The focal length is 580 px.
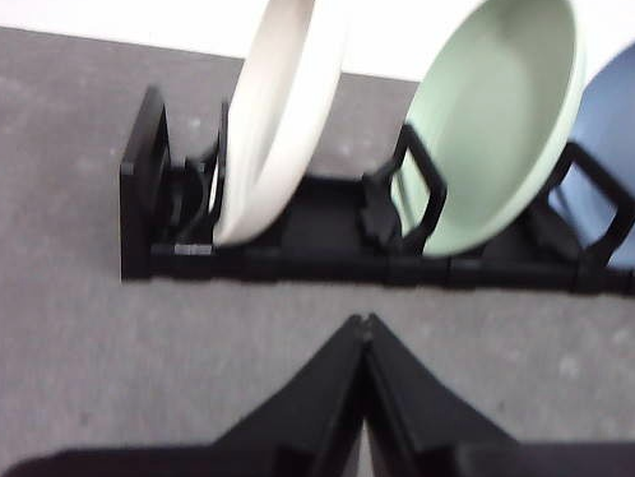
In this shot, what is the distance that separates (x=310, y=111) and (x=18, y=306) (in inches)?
7.77

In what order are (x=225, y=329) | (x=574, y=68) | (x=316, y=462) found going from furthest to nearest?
(x=225, y=329), (x=574, y=68), (x=316, y=462)

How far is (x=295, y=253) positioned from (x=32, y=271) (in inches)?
6.14

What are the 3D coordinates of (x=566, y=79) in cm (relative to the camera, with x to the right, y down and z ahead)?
(14.3, -9.1, 32.1)

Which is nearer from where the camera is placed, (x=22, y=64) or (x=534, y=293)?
(x=534, y=293)

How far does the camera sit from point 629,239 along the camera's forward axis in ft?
1.398

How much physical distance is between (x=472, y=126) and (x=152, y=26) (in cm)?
44.6

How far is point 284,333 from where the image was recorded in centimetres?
35.0

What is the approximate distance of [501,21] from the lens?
1.363ft

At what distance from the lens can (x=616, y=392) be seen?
1.144 feet

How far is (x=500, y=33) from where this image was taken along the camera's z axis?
421 millimetres

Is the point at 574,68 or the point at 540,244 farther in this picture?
the point at 540,244

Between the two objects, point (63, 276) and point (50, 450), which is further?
point (63, 276)

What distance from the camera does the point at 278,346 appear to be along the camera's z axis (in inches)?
13.41

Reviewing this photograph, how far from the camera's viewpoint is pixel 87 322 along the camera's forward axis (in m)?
0.336

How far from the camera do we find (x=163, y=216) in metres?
0.402

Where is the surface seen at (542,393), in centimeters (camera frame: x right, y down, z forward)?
(13.4, 9.2, 34.0)

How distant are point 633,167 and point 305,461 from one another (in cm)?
47.4

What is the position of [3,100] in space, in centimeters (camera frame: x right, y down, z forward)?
(-27.8, -12.4, 53.6)

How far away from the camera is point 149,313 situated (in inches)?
13.72

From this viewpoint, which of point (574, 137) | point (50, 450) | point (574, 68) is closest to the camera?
point (50, 450)

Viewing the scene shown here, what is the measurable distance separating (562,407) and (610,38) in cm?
61.6

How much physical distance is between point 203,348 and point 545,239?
283mm
